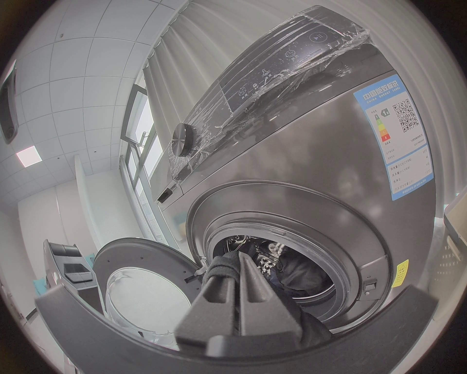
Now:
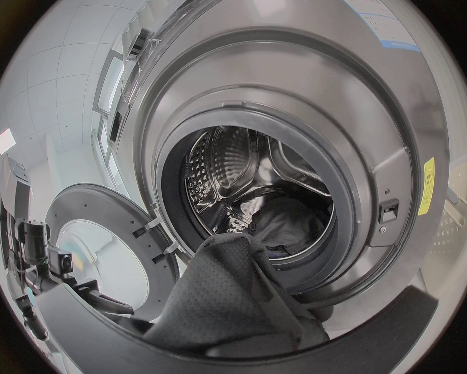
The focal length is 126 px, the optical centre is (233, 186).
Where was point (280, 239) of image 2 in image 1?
[302, 285]
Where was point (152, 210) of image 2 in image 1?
[198, 259]
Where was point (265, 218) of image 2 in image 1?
[291, 265]
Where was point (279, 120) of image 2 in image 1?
[304, 243]
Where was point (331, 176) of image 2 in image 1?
[332, 272]
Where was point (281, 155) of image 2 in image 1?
hidden
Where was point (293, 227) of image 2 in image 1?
[313, 274]
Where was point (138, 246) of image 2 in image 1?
[188, 288]
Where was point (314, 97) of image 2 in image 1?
[329, 233]
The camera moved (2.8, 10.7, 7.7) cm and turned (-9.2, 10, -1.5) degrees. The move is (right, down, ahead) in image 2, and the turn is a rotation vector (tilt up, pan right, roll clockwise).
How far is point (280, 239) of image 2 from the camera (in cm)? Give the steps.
In image 1: (302, 285)
Lens distortion: too large to triangulate
Depth ≈ 23.9 cm
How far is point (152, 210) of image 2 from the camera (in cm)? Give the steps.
In image 1: (198, 259)
Lens distortion: too large to triangulate
Depth ≈ 28.3 cm
